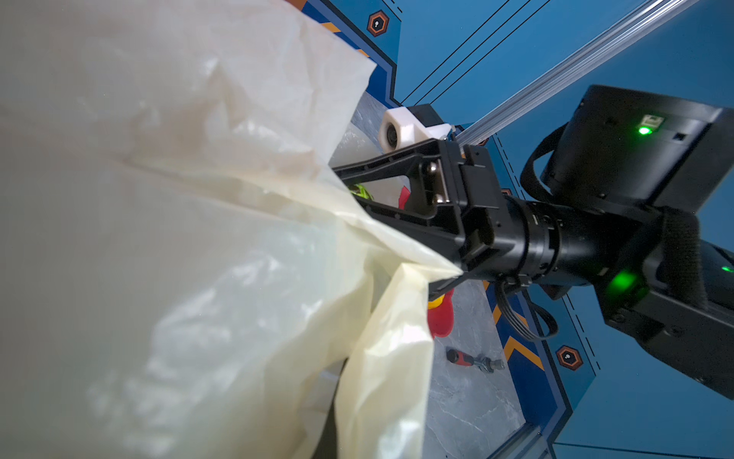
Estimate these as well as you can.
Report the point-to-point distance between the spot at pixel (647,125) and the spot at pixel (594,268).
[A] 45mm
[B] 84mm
B
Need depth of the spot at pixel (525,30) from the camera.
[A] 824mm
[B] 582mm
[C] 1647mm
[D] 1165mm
B
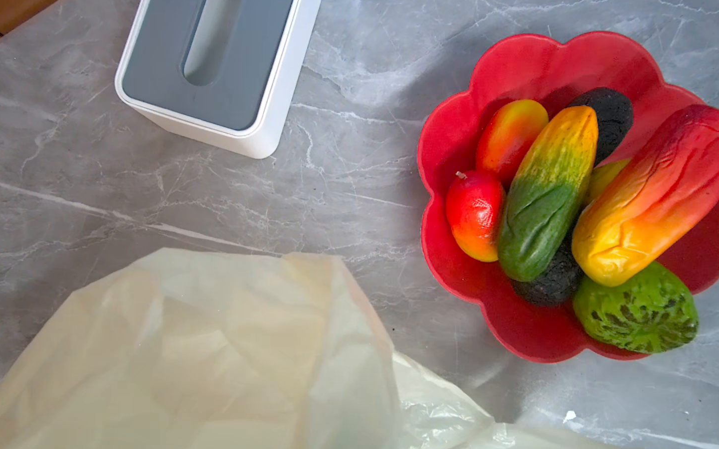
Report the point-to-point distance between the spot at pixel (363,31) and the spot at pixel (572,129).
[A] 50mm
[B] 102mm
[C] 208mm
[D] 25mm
C
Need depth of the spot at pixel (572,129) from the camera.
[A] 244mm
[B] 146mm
A
